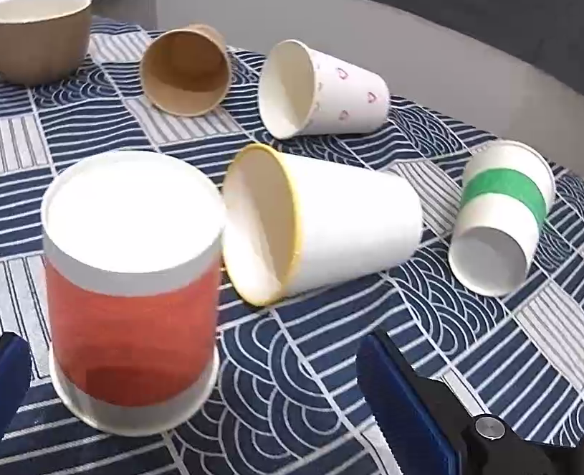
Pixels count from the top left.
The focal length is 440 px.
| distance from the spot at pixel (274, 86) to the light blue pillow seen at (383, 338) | Not in view. |
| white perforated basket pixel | White perforated basket not visible. |
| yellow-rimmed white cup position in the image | (322, 224) |
